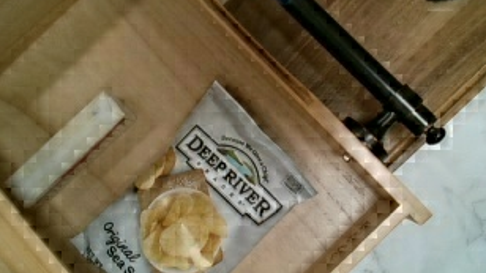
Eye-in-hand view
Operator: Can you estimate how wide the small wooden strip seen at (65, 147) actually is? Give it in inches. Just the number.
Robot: 1.2
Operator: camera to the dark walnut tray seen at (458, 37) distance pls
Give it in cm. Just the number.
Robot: 45.0
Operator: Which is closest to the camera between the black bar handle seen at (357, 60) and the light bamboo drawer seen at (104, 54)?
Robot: black bar handle
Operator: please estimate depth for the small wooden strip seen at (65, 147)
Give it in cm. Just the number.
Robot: 42.1
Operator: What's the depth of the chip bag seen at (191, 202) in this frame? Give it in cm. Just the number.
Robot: 40.5
